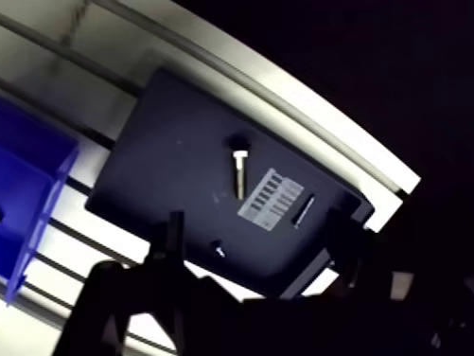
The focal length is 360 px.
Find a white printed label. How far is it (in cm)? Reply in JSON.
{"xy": [277, 190], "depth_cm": 29.9}
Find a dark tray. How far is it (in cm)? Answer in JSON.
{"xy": [167, 170], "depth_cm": 29.4}
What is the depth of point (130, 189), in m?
0.302
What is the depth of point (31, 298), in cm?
37.5
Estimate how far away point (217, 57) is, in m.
0.268
